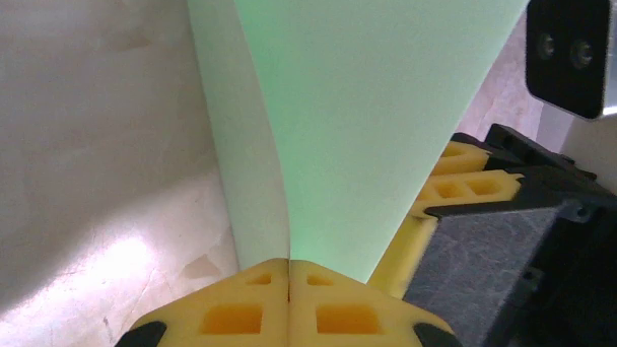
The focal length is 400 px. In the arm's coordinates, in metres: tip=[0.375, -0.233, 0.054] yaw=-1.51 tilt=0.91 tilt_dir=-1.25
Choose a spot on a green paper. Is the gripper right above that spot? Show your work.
Green paper: pixel (373, 90)
Spot straight below the gripper: (190, 232)
Error right in the image: about 0.026 m
Error up in the image: about 0.043 m
Image right, in the arm's axes = (cos(yaw), sin(yaw)) = (cos(-1.51), sin(-1.51)) = (0.061, -0.998)
Image up, in the arm's axes = (-sin(yaw), cos(yaw)) = (0.998, 0.061)
Move = error right * image right + error up * image up = 0.026 * (0.061, -0.998) + 0.043 * (0.998, 0.061) = (0.044, -0.023) m
New position = tip + move = (0.375, -0.233) + (0.044, -0.023) = (0.419, -0.256) m
Distance to move = sqrt(0.044^2 + (-0.023)^2) = 0.050 m
Lined up (within 0.02 m)? 0.050 >= 0.02, so no
